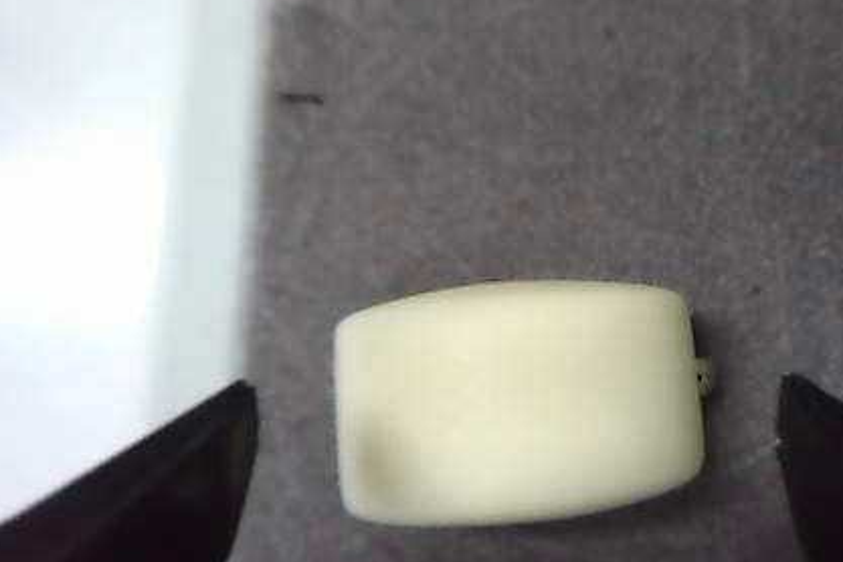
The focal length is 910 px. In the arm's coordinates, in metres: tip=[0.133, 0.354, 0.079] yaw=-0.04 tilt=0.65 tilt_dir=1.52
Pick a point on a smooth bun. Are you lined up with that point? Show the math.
Smooth bun: at (518, 399)
Spot straight below the gripper: (522, 413)
Offset right in the picture ≈ 0.000 m
Offset up in the picture ≈ 0.002 m
Picture right, in the arm's axes = (cos(yaw), sin(yaw)) = (cos(-0.04), sin(-0.04)) = (0.999, -0.040)
Picture up, in the arm's axes = (-sin(yaw), cos(yaw)) = (0.040, 0.999)
Move = offset right × picture right + offset up × picture up = 0.000 × (0.999, -0.040) + 0.002 × (0.040, 0.999) = (0.000, 0.002) m
Goal = tip + move = (0.133, 0.354) + (0.000, 0.002) = (0.133, 0.356) m
Length of the move = √(0.000² + 0.002²) = 0.002 m
Lined up (within 0.02 m)? 0.002 < 0.02, so yes
